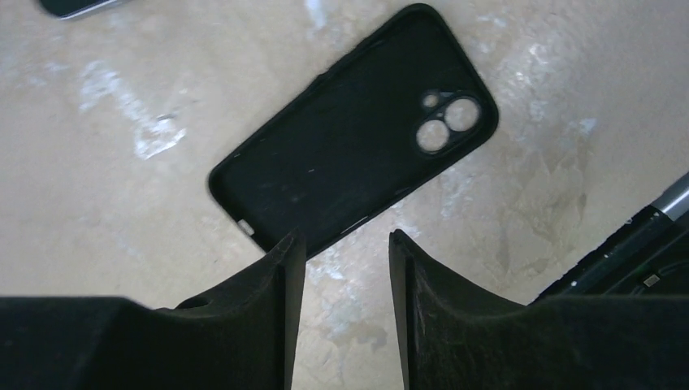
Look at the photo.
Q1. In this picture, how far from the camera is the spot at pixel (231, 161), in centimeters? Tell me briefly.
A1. About 20 centimeters.

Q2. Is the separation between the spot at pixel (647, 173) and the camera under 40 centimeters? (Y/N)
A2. Y

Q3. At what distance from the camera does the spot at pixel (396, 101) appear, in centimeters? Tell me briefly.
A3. About 18 centimeters from the camera.

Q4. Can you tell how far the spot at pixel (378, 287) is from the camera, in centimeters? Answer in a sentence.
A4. The depth is 23 centimeters.

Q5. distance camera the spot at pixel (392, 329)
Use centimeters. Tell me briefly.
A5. Looks like 24 centimeters.

